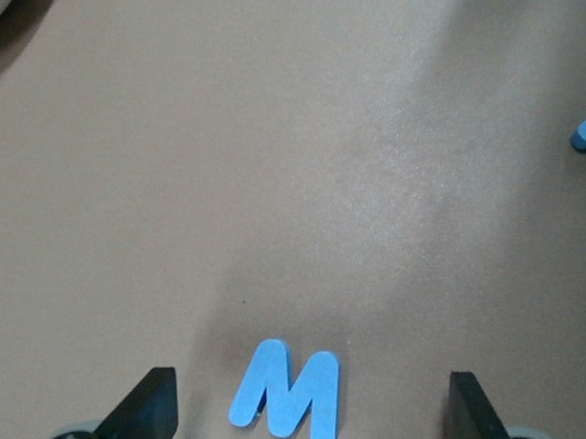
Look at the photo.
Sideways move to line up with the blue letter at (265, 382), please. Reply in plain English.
It's 0.7 inches to the left.
